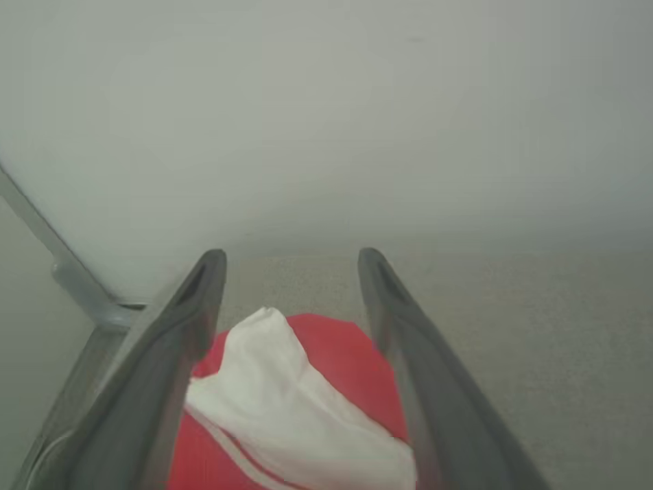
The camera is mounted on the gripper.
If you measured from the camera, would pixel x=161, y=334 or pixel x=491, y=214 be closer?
pixel x=161, y=334

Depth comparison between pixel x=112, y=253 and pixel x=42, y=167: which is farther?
pixel x=112, y=253

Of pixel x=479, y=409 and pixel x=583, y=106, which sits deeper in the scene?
pixel x=583, y=106

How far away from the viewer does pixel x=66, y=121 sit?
422 millimeters

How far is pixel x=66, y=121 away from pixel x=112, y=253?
261 millimeters

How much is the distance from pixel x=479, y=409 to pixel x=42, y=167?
647 millimeters

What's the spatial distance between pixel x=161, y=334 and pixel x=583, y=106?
440 millimeters

